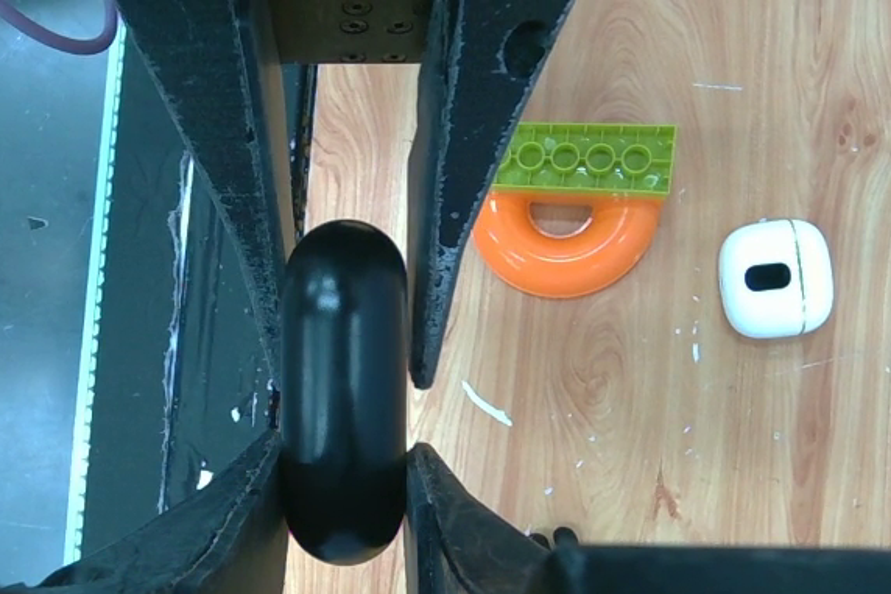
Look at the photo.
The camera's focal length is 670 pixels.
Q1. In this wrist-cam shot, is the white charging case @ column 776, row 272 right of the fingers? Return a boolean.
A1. True

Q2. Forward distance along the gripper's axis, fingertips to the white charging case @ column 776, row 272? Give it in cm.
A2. 15 cm

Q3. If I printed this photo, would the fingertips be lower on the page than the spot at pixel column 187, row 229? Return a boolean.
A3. True

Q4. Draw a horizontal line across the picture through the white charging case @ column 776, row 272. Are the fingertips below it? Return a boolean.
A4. True

